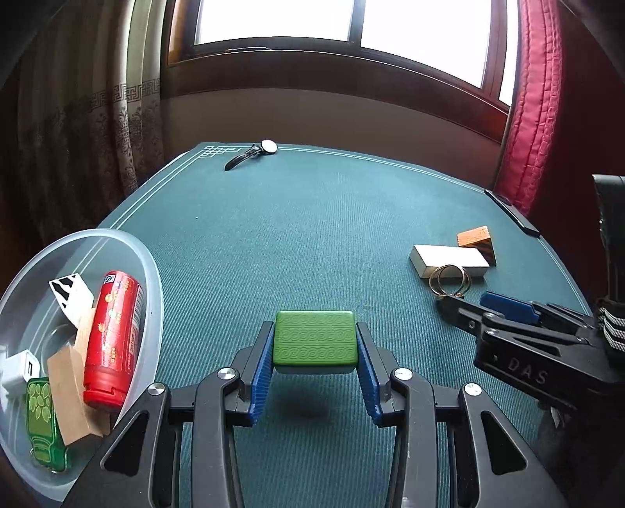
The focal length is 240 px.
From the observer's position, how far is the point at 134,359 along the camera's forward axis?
102 millimetres

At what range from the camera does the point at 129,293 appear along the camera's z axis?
0.12 metres

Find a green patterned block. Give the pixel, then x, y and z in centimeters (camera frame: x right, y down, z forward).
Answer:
(315,343), at (0.1, 3.6, 10.4)

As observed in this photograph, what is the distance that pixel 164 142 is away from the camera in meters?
0.59

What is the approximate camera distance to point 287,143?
0.60 m

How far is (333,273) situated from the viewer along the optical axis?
19.3 cm

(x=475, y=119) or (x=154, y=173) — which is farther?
(x=154, y=173)

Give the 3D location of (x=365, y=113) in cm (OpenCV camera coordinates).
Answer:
(14.1, -40.0, 53.9)

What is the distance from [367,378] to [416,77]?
2.327ft

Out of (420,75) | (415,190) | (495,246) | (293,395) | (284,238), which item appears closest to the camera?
(293,395)

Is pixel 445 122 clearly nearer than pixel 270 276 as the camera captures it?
No

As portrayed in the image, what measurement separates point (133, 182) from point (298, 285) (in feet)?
2.19

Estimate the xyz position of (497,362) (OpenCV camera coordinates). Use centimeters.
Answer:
(8.3, 4.4, 7.7)

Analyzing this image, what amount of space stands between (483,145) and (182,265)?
82.5 cm

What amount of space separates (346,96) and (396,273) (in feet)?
1.79

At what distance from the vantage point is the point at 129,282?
0.412 feet

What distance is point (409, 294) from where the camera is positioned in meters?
0.18

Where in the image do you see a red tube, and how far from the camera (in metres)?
[111,336], 0.093 metres

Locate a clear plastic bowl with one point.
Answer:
(154, 289)

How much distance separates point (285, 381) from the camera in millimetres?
126
